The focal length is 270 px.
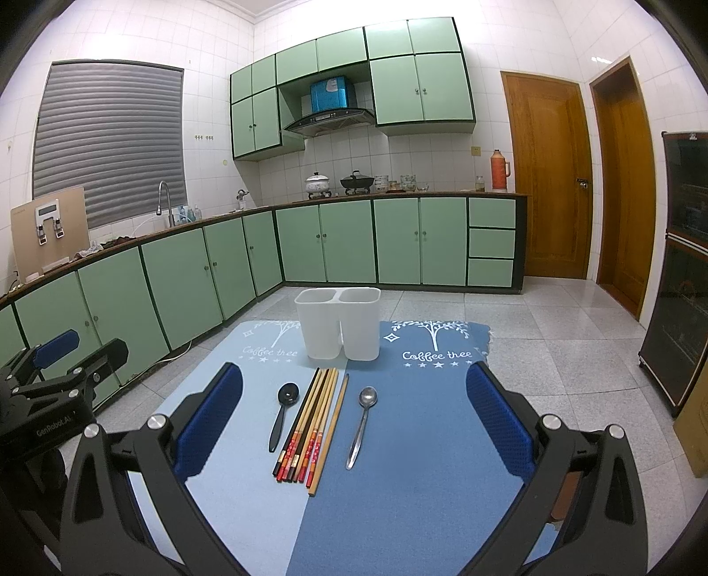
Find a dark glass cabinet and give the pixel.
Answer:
(682, 284)

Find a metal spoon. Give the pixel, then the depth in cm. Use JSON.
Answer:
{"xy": [362, 423], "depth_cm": 34.6}

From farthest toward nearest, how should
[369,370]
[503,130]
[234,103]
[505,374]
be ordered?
[234,103], [503,130], [505,374], [369,370]

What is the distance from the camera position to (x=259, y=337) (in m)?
0.604

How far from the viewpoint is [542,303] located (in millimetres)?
1680

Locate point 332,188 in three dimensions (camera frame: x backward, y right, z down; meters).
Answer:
(-2.633, -0.228, -1.028)

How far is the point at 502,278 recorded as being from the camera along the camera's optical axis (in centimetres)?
187.4

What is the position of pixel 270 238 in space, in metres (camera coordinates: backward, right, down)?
(-2.347, -0.758, -0.468)

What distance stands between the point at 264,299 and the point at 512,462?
2386mm

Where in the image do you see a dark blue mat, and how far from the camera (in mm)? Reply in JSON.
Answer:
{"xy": [421, 465], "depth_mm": 272}

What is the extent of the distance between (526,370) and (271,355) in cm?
117.0

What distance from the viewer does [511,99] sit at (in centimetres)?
171.1

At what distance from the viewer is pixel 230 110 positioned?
221.0 cm

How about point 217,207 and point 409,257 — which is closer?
point 409,257

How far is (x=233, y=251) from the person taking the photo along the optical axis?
6.177ft

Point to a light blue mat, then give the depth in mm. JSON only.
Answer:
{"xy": [230, 479], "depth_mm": 255}

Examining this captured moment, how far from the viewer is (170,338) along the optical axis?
138.4 cm

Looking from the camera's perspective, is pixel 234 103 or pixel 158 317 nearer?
pixel 158 317

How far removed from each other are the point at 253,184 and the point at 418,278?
6.809ft

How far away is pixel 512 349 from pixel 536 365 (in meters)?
0.183

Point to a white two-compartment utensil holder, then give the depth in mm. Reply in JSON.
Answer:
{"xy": [340, 323], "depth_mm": 485}

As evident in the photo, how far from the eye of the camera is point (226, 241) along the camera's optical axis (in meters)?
1.806

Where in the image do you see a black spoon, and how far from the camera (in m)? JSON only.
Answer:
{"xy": [283, 412], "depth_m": 0.371}
